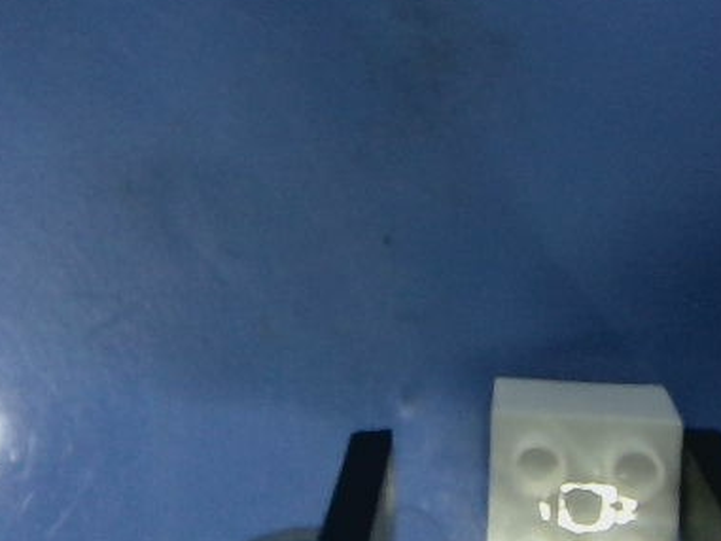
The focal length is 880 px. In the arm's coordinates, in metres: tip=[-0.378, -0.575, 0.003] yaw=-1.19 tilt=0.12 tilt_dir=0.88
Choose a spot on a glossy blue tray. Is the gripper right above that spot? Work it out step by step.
Glossy blue tray: pixel (351, 63)
Going straight down, the gripper lands at: (544, 471)
Offset right in the picture ~ -0.036 m
Offset up in the picture ~ 0.077 m
Picture right, in the arm's axes = (cos(yaw), sin(yaw)) = (cos(-1.19), sin(-1.19)) = (0.372, -0.928)
Picture up, in the arm's axes = (-sin(yaw), cos(yaw)) = (0.928, 0.372)
Move = offset right * picture right + offset up * picture up = -0.036 * (0.372, -0.928) + 0.077 * (0.928, 0.372) = (0.058, 0.062) m
Target = tip + move = (-0.378, -0.575) + (0.058, 0.062) = (-0.320, -0.513) m
Length of the move = sqrt(0.058**2 + 0.062**2) = 0.085 m
Lined up (within 0.02 m)? 0.085 >= 0.02, so no
